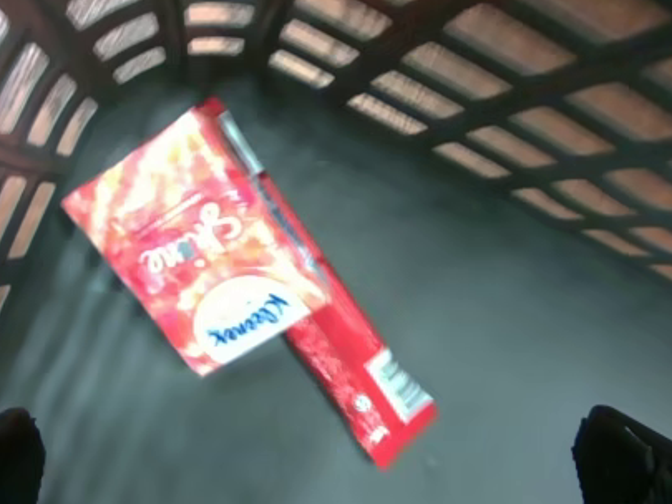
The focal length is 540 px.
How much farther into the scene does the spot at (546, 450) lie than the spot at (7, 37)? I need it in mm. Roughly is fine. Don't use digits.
One hundred forty-seven millimetres.

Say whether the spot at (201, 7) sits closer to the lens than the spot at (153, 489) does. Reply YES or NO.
YES.

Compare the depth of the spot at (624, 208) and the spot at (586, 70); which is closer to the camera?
The spot at (586, 70).

